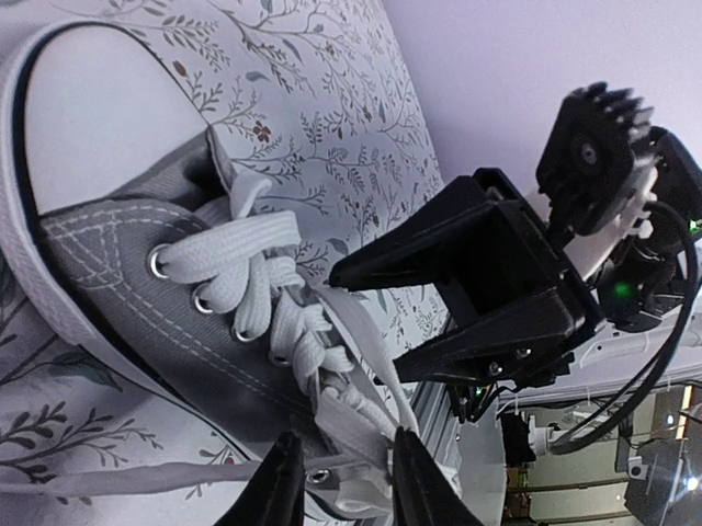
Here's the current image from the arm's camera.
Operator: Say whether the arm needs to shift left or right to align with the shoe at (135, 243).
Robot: left
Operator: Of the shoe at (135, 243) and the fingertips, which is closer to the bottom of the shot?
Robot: the fingertips
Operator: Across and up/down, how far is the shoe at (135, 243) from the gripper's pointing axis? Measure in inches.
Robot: left: 2.0 inches and up: 2.2 inches
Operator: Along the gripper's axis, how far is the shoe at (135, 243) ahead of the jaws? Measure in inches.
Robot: 0.4 inches
